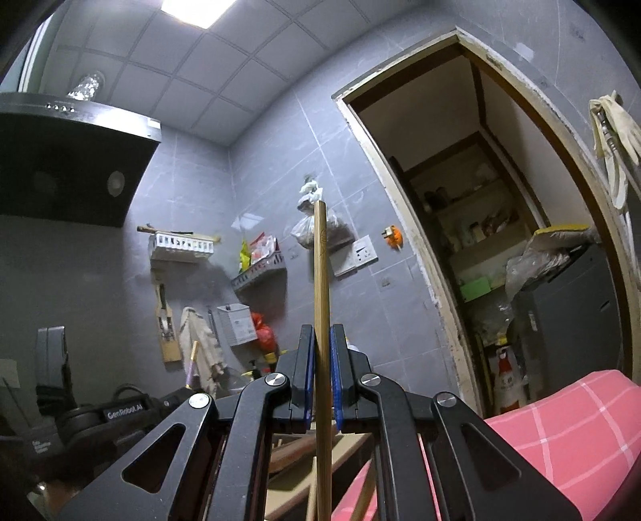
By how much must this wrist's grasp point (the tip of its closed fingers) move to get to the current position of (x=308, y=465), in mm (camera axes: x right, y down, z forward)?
(-22, 388, 277)

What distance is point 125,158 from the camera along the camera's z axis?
0.47m

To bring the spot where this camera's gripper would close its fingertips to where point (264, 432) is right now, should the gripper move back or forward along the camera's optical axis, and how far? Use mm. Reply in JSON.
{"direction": "back", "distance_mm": 71}

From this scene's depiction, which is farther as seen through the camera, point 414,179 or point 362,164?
point 414,179

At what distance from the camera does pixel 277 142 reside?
1148mm

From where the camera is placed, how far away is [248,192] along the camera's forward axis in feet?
4.06

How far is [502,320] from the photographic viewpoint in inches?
57.55

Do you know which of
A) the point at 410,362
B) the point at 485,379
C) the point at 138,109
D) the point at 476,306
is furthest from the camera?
the point at 476,306

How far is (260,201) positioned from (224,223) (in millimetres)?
217

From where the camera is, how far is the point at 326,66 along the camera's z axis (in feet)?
3.31

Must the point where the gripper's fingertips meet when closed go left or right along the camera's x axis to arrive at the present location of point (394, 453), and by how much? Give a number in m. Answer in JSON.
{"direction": "right", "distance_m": 0.019}

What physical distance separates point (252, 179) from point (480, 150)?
1869 millimetres

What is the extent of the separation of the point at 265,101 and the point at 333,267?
1.10 metres

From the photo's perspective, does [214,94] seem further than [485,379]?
No

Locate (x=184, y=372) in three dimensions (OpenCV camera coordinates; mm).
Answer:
(-472, 372, 726)

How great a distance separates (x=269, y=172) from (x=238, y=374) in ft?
3.12

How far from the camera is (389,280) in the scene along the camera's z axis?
77.8 centimetres

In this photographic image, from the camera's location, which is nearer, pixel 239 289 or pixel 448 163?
pixel 239 289

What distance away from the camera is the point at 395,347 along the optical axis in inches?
29.33

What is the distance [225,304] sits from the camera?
1000 mm

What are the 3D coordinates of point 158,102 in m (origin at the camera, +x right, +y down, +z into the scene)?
(-0.887, -0.915, 0.917)

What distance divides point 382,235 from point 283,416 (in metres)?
0.78

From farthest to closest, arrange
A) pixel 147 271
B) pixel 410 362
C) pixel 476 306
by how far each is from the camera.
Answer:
1. pixel 476 306
2. pixel 147 271
3. pixel 410 362

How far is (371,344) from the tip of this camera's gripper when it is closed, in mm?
722

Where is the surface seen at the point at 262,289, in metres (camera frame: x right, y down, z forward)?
(-0.257, 0.098, 1.116)

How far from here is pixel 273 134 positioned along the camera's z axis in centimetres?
117.1

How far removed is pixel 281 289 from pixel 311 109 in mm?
878
